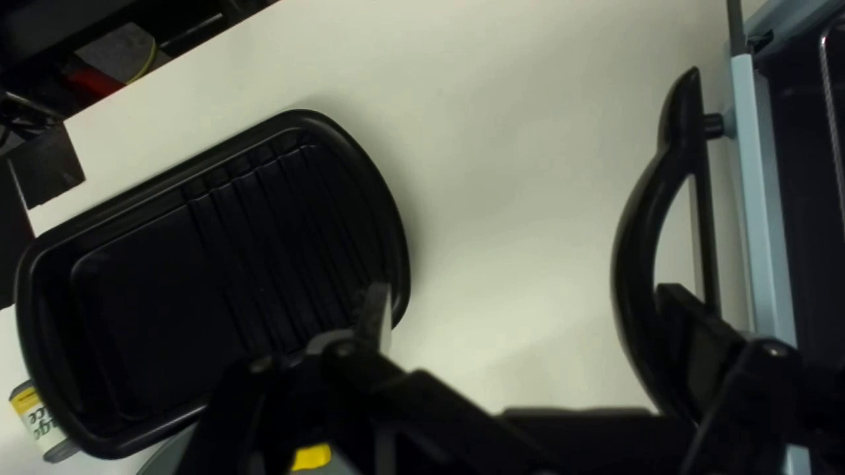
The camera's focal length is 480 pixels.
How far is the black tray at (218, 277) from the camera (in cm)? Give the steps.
Real size ≈ 25.9 cm
Edges: (28, 372), (390, 193)
Size in the image = √((390 - 28)² + (372 - 193)²) = 404 px
Distance from the camera = focal length · real size / size in the image = 480 · 25.9 / 404 = 30.8 cm
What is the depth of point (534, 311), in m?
0.309
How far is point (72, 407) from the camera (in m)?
0.309
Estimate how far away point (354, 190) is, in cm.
31.7
